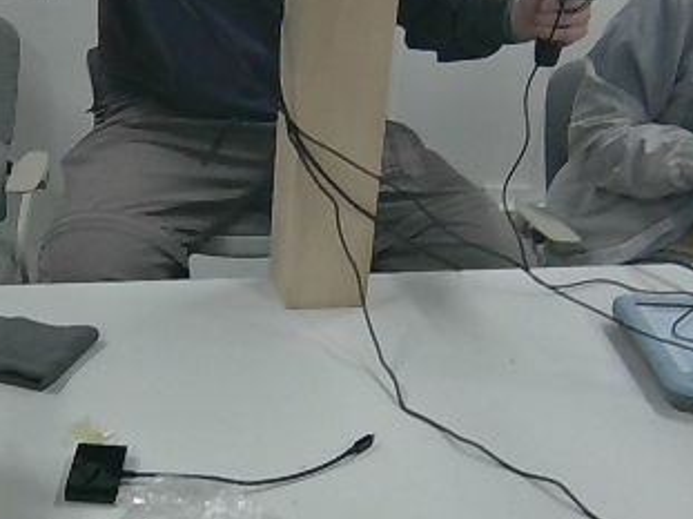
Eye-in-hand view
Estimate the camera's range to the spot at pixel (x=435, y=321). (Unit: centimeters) 117.0 cm
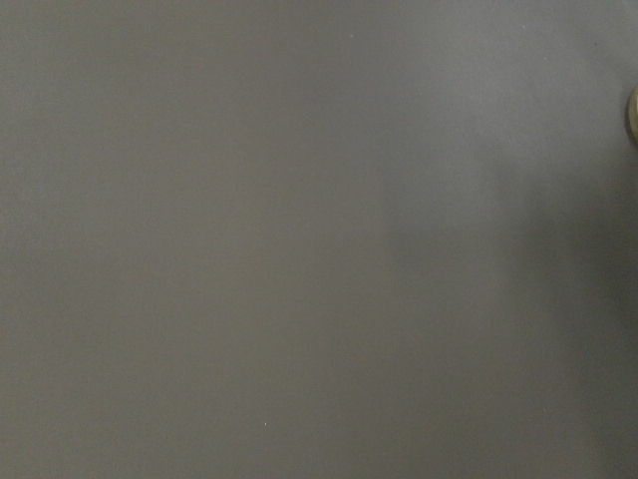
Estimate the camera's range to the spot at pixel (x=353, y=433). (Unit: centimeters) 32.6 cm
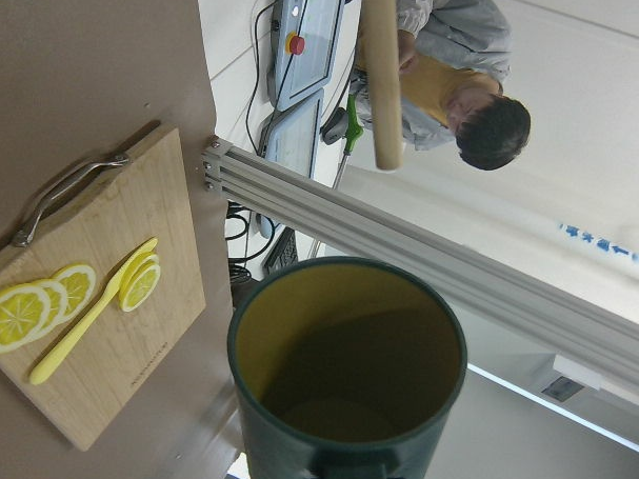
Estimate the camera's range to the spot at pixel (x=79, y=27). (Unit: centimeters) 34.6 cm
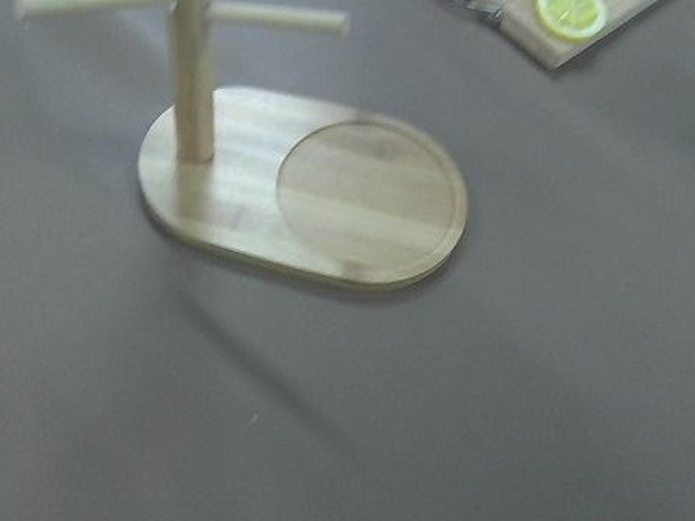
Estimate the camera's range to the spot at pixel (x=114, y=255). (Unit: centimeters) 43.7 cm
